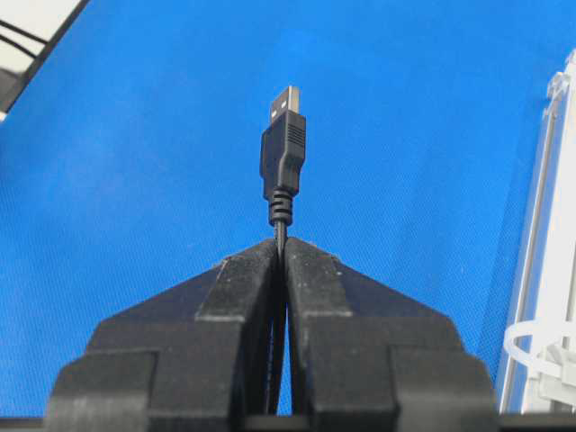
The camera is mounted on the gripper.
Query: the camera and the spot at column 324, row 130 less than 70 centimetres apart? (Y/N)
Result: Y
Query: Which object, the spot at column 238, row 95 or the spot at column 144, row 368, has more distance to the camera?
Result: the spot at column 238, row 95
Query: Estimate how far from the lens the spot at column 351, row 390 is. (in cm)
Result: about 7.6 centimetres
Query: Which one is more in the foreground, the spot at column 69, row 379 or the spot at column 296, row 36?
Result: the spot at column 69, row 379
